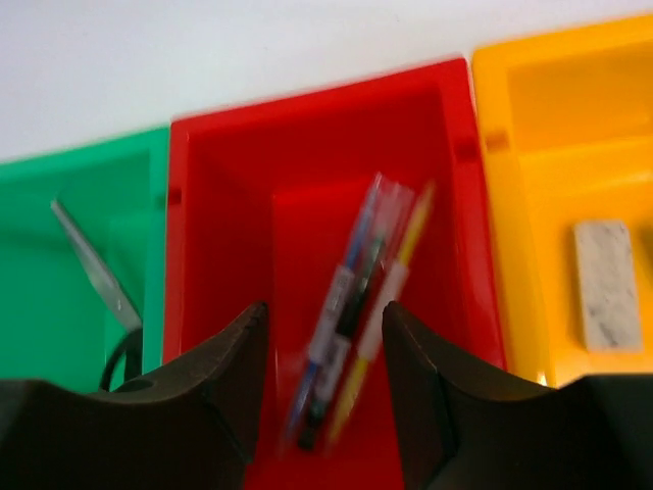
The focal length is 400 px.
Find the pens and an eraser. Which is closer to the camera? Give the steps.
Pens: at (330, 369), depth ~ 19.7 cm
Eraser: at (605, 283), depth ~ 16.2 cm
Comparison: 16.2 < 19.7
Closer: eraser
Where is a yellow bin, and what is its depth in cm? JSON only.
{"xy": [550, 61], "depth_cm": 12.4}
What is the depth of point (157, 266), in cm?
15.9
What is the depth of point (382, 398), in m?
0.188
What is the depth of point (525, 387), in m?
0.070
